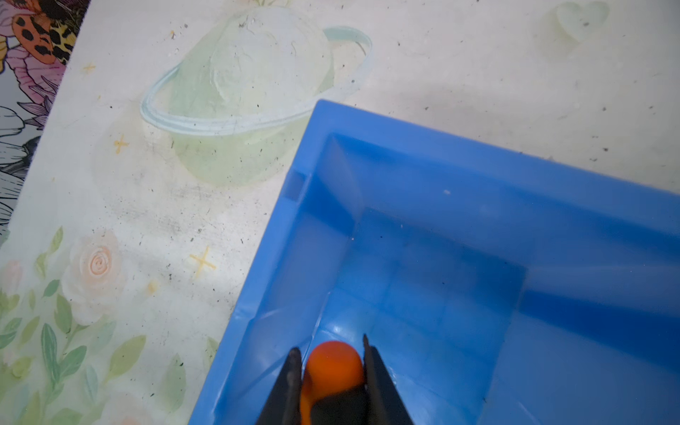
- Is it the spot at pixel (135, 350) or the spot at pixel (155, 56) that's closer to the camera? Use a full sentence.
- Of the spot at pixel (135, 350) and the spot at pixel (155, 56), nearest the camera position is the spot at pixel (135, 350).
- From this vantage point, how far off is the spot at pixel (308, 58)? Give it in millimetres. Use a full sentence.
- The estimated depth of the spot at pixel (308, 58) from the camera is 239 millimeters.
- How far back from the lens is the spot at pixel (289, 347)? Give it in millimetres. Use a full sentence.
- Looking through the camera, the spot at pixel (289, 347) is about 151 millimeters away.
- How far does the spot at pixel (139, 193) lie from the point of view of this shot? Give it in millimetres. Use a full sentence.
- In camera coordinates, the spot at pixel (139, 193) has a depth of 268 millimeters.
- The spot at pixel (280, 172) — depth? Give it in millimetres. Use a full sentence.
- The camera is separated from the spot at pixel (280, 172) by 229 millimeters.
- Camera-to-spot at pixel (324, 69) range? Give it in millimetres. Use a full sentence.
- The distance between the lens and the spot at pixel (324, 69) is 233 millimeters.
